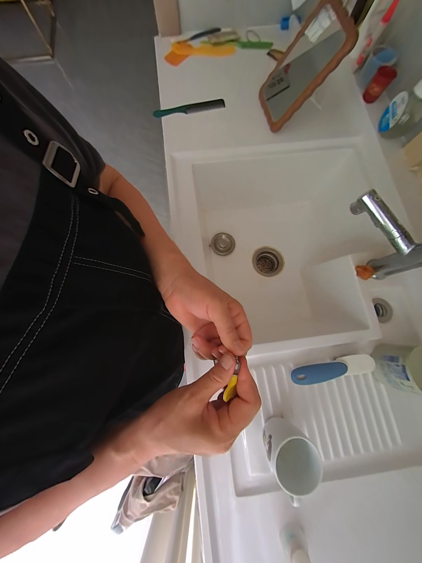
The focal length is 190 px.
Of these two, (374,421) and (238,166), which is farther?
(238,166)

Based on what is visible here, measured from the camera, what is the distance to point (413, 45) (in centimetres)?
48.2

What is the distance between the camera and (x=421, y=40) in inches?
18.66

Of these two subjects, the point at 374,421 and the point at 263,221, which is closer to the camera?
the point at 374,421

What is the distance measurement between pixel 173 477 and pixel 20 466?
686 millimetres

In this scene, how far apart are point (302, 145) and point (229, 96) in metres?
0.358

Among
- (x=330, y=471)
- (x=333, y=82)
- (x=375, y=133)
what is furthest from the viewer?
(x=333, y=82)

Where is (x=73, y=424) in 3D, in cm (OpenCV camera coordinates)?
(-12.0, 12.5, 16.9)

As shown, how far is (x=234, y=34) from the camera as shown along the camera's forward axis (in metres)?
0.613

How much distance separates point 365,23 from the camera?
511 millimetres

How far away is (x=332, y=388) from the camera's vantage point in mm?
452

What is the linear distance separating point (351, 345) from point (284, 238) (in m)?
0.442

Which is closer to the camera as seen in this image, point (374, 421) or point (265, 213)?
point (374, 421)

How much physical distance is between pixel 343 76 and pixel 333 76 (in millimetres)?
27

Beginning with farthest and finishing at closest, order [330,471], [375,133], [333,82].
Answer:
[333,82] → [375,133] → [330,471]

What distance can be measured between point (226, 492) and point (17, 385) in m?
1.111

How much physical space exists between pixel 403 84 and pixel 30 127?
0.790 m

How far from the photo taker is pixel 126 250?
21.6cm

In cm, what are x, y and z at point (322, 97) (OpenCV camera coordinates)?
(34.6, -57.2, 60.0)

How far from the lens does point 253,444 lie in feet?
1.357

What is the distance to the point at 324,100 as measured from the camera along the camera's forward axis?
61.5 centimetres

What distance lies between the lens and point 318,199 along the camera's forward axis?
63.9 cm

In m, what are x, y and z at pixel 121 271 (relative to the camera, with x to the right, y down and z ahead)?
(-0.092, -0.010, 0.199)
